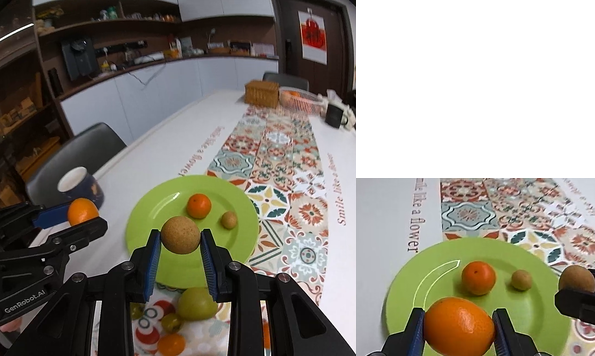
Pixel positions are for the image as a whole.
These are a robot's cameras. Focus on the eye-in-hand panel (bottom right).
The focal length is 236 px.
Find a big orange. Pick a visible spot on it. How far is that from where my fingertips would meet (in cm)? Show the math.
Where the fingertips would meet: pixel (458, 316), depth ≈ 13.1 cm
Big orange: pixel (460, 328), depth ≈ 10.1 cm
Forward = object depth - fingertip depth = 10.1 - 13.1 = -3.0 cm
Right of the fingertips ≈ 0.1 cm
Down from the fingertips ≈ -0.2 cm
Distance = √(forward² + right² + down²) = √((-3.0)² + 0.1² + (-0.2)²) = 3.0 cm
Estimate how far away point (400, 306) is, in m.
0.26
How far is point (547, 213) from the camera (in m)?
0.43
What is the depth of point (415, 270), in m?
0.30
